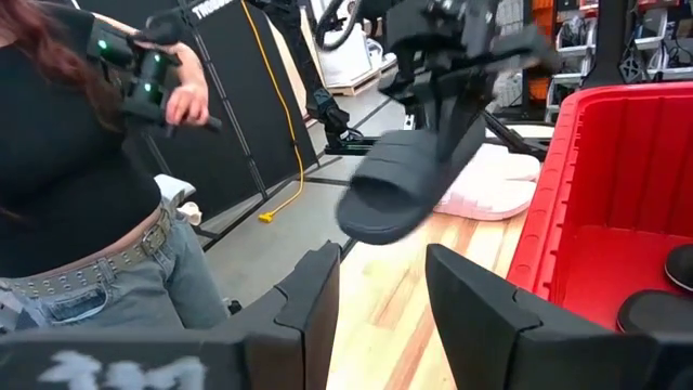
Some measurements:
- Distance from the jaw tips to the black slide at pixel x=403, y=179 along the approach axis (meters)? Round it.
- 0.22 meters
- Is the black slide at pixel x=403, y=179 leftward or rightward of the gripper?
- right
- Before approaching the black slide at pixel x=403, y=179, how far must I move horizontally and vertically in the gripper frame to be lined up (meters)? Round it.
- right: 0.04 meters, down: 0.05 meters
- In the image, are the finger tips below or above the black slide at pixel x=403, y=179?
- below
